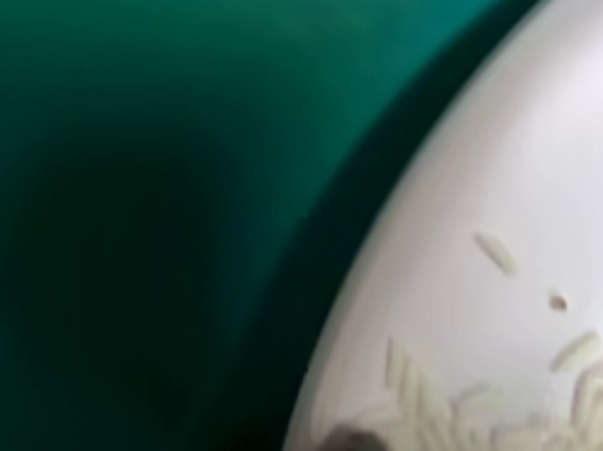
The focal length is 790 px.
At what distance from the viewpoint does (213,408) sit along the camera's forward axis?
10.0 centimetres

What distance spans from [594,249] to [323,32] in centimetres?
4.3

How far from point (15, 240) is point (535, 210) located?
0.063 metres

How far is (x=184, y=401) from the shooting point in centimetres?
9.9

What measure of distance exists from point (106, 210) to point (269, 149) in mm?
21

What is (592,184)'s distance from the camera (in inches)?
3.90

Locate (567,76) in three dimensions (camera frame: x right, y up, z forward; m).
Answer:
(0.033, 0.018, 0.097)

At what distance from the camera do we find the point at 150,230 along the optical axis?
3.78 inches

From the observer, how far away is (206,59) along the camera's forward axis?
9.4 cm

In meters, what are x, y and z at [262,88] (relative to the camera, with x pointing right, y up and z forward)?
(-0.005, 0.017, 0.095)

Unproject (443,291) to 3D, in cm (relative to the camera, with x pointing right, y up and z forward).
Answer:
(1.7, -0.8, 9.8)

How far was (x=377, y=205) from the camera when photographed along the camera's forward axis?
98mm

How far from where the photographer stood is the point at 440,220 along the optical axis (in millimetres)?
97

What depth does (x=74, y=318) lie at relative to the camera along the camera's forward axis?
97 mm

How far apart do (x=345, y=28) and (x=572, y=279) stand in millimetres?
42

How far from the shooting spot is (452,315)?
0.322 feet

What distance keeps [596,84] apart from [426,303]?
0.035m
